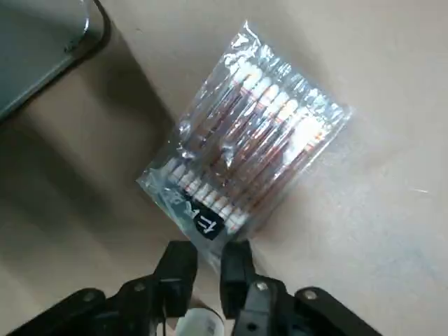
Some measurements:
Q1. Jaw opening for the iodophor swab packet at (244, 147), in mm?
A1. About 72 mm across.

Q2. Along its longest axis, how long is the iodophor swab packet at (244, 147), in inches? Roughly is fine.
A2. It measures roughly 4 in.

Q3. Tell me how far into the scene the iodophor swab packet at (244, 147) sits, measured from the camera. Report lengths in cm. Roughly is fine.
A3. Roughly 15 cm.

